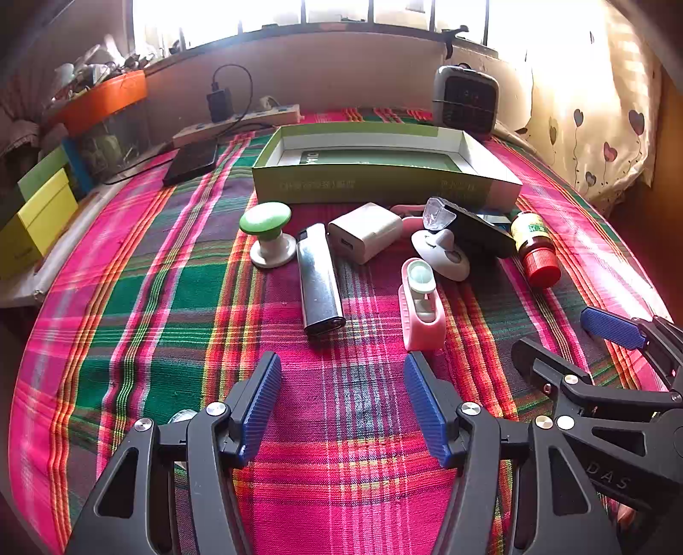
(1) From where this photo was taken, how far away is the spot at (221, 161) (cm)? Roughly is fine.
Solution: 30 cm
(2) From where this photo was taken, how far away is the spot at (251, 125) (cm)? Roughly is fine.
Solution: 39 cm
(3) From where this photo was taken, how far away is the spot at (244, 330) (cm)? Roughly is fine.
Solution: 14 cm
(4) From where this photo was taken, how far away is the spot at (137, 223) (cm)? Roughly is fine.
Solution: 22 cm
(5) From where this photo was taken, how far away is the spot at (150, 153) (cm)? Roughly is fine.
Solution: 41 cm
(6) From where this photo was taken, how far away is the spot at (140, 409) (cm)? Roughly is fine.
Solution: 10 cm
